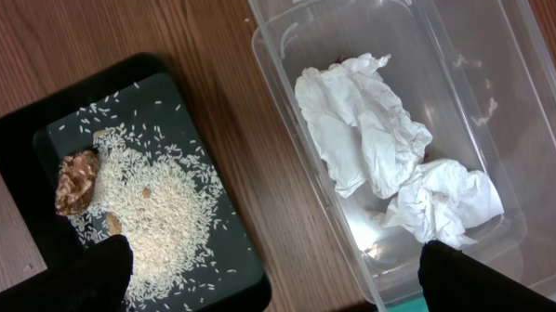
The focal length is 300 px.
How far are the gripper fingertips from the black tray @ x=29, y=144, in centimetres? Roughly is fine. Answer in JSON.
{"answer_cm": 34}
